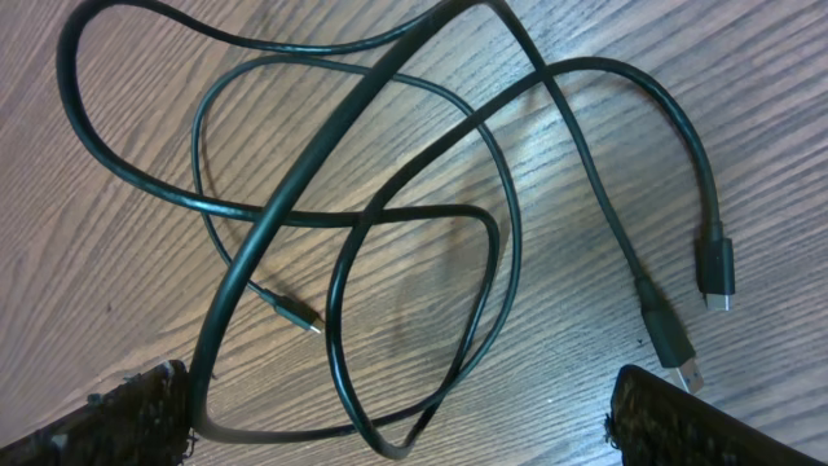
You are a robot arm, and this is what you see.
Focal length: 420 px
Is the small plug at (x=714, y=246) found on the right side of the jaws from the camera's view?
Yes.
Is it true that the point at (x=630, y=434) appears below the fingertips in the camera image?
Yes.
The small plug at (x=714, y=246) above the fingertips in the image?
Yes.
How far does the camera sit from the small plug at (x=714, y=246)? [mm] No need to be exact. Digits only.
167
